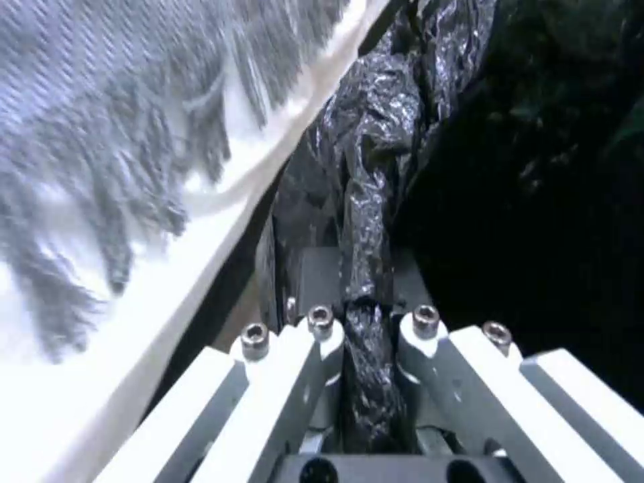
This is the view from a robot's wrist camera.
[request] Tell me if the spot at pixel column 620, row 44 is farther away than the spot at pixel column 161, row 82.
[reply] no
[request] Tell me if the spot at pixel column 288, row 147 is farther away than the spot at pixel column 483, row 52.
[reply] yes
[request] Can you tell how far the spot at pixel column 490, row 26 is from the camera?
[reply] 11.5 cm
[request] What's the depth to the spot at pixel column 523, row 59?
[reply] 13.1 cm
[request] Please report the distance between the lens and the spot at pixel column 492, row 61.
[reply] 12.3 cm
